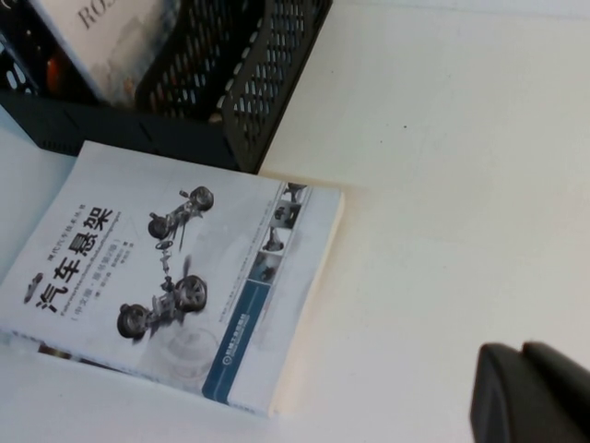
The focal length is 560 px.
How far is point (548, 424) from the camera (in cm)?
8.4
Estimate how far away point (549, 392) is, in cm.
9.3
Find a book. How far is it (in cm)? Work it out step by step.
Pixel: (167, 271)
Opposite edges: (134, 375), (195, 165)
Span in pixels = sqrt((195 - 134)^2 + (375 - 165)^2) = 219 px
Actual span ≈ 19.0 cm
Distance = focal length * actual span / span in pixels = 560 * 19.0 / 219 = 48.6 cm
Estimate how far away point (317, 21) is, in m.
0.604
